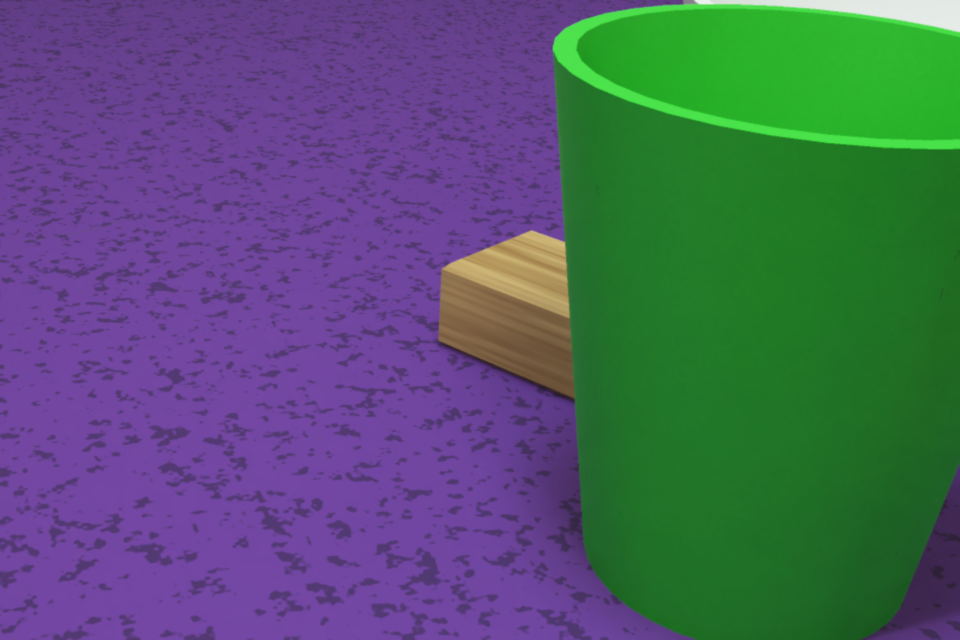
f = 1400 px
In terms of distance from the camera, by what margin does the point at column 370, row 407 exceed the point at column 577, row 117 (cm)? A rough figure will do. Format: JSON
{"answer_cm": 8}
what depth is the cup at column 761, row 309 at
Measure in cm. A rough figure will do. Format: JSON
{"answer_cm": 16}
Depth estimate for the point at column 646, row 621, please. Measure in cm. A rough figure will do. Format: JSON
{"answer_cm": 20}
Can you tell how far the point at column 621, row 353 is from the camera (cm)? A rough figure will do. Format: JSON
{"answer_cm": 18}
camera to the point at column 827, row 487 distance pls
Measure in cm. A rough figure will do. Format: JSON
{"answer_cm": 17}
From this vantage point, how far off is the point at column 826, row 34 (cm)? A rough figure will do. Format: JSON
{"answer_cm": 21}
Are the camera and the point at column 624, row 539 separated by more than 40 centimetres? Format: JSON
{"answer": false}
